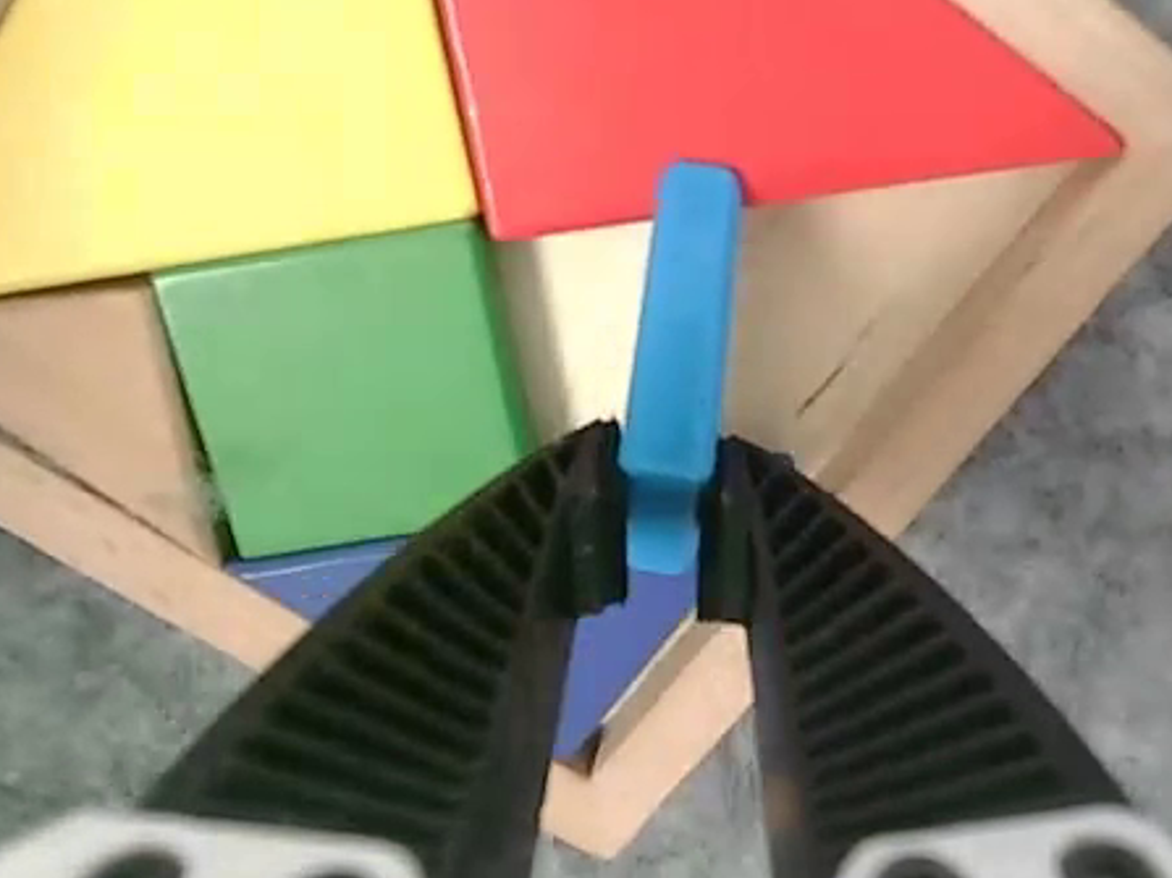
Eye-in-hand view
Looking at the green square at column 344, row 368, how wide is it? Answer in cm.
3.6 cm.
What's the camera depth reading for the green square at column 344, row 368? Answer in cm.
13.2 cm.
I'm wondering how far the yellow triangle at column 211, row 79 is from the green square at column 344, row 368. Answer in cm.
3.4 cm.
